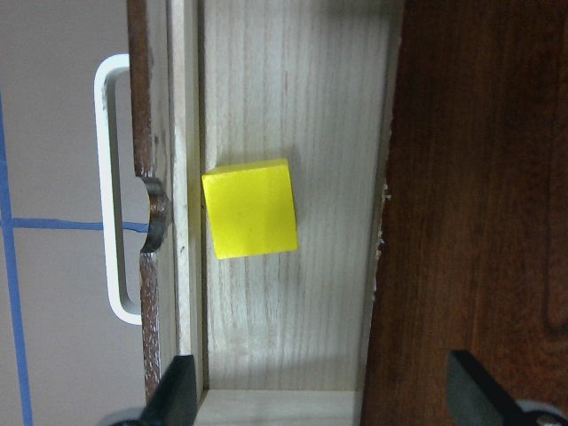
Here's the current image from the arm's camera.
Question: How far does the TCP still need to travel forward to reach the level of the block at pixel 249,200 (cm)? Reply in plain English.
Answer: The approach-axis offset between the TCP and the block at pixel 249,200 is 7.8 centimetres.

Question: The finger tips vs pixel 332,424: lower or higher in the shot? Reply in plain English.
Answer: The finger tips are higher in the shot.

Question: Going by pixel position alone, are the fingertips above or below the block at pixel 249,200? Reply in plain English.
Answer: The fingertips appear below the block at pixel 249,200 in the image.

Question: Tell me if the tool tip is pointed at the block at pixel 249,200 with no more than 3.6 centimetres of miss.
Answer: nope

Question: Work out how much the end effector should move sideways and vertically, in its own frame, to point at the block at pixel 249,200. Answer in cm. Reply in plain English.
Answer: To center the block at pixel 249,200 on the tool axis, the gripper moves 3.4 centimetres left and 5.7 centimetres up.

